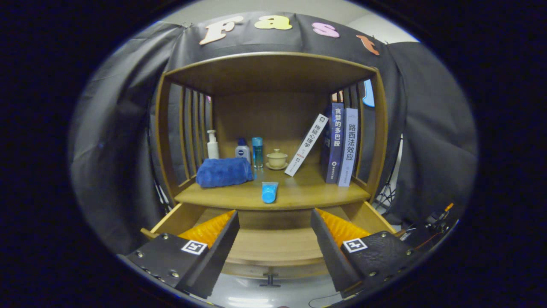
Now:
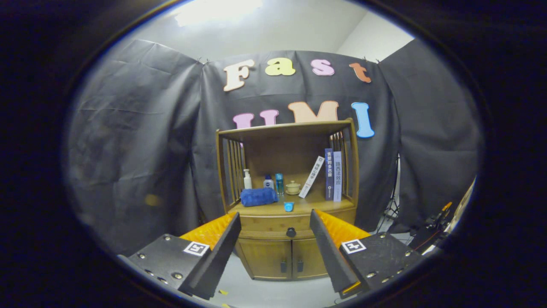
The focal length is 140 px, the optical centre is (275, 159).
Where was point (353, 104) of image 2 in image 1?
hidden
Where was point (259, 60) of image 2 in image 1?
[250, 17]
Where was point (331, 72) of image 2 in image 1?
[336, 35]
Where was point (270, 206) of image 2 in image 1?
[240, 190]
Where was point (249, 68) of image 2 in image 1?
[236, 23]
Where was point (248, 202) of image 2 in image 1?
[205, 180]
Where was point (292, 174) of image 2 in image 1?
[278, 140]
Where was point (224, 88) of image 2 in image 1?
[201, 41]
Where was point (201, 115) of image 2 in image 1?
[167, 71]
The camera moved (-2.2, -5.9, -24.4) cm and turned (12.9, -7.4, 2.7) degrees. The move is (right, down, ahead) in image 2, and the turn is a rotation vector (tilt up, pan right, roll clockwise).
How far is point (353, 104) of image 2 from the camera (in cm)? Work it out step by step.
Match in image 1: hidden, so can't triangulate
Estimated depth ≈ 86.4 cm
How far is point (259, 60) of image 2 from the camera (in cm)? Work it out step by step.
Match in image 1: (250, 17)
Lens distortion: too large to triangulate
Estimated depth ≈ 88.7 cm
